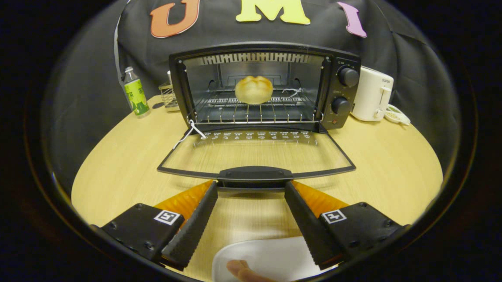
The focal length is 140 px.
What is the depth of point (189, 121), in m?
0.25
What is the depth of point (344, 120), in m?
0.25
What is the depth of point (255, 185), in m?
0.15
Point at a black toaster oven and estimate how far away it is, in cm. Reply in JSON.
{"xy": [340, 90], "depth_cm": 20.6}
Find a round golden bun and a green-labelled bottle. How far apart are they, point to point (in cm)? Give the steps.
Round golden bun: pixel (253, 89), depth ≈ 23.3 cm
Green-labelled bottle: pixel (135, 92), depth ≈ 32.1 cm
Difference across the image ≈ 37.6 cm
Depth difference = 32.1 - 23.3 = 8.8 cm
Straight-line distance = √(difference across the image² + depth difference²) = √(37.6² + 8.8²) = 38.6 cm
